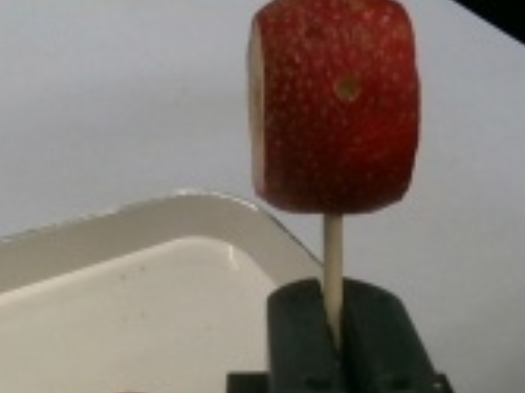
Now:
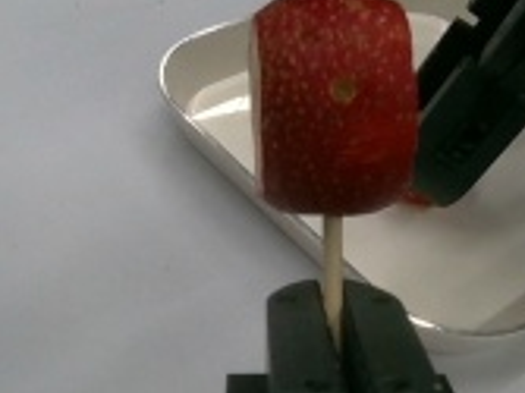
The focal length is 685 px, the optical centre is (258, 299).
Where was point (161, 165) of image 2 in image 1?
out of view
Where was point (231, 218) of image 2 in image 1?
out of view
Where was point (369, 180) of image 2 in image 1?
on the gripper
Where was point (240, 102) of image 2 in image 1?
out of view
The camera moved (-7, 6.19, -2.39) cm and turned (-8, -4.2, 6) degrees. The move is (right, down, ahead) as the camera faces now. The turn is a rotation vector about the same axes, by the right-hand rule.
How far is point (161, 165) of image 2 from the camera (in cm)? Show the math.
In image 1: out of view, so can't triangulate
Depth ~ 22.4 cm
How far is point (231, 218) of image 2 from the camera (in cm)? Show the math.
In image 1: out of view, so can't triangulate
Depth ~ 21.1 cm
